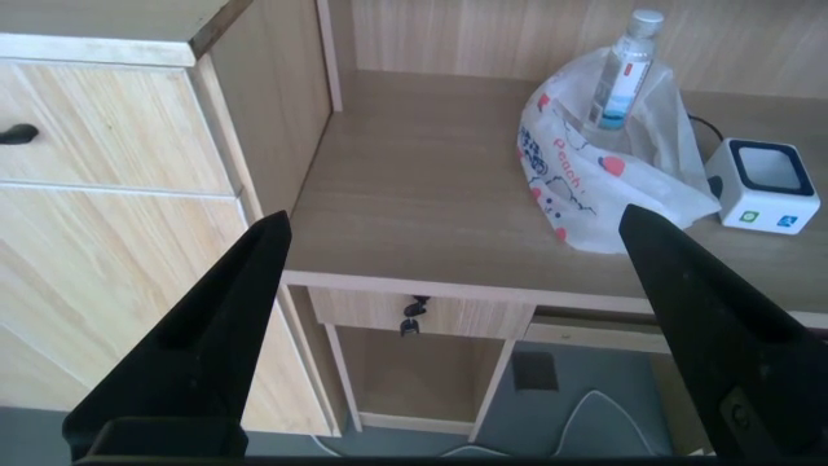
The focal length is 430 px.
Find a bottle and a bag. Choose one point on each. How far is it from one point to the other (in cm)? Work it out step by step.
Bottle: pixel (630, 57), depth ≈ 52.3 cm
Bag: pixel (588, 180), depth ≈ 47.8 cm
Gap in the image plane ≈ 17.4 cm
Depth gap = 52.3 - 47.8 = 4.5 cm
Straight-line distance = √(gap in the image plane² + depth gap²) = √(17.4² + 4.5²) = 18.0 cm
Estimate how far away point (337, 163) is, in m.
0.59
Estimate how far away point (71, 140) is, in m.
0.36
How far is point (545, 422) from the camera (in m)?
1.05
